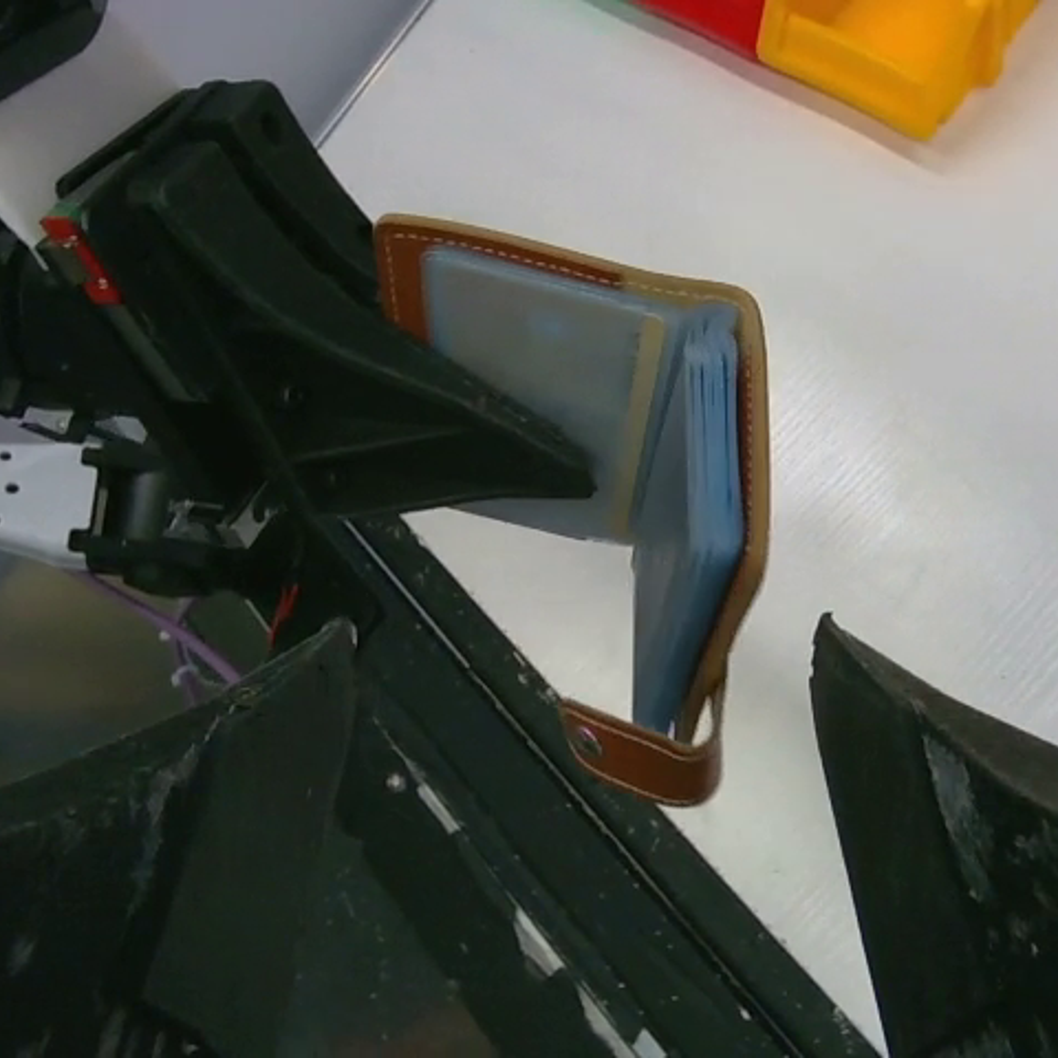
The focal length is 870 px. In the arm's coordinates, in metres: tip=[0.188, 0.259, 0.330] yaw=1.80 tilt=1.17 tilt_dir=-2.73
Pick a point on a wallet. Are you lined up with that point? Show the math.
Wallet: at (642, 362)
Spot straight below the gripper: (653, 668)
Error right in the image ≈ -0.003 m
Error up in the image ≈ 0.072 m
Image right, in the arm's axes = (cos(yaw), sin(yaw)) = (cos(1.80), sin(1.80)) = (-0.227, 0.974)
Image up, in the arm's axes = (-sin(yaw), cos(yaw)) = (-0.974, -0.227)
Move = error right * image right + error up * image up = -0.003 * (-0.227, 0.974) + 0.072 * (-0.974, -0.227) = (-0.069, -0.019) m
Target = tip + move = (0.188, 0.259) + (-0.069, -0.019) = (0.119, 0.240) m
Distance to move = sqrt((-0.069)^2 + (-0.019)^2) = 0.072 m
Lined up (within 0.02 m)? 0.072 >= 0.02, so no
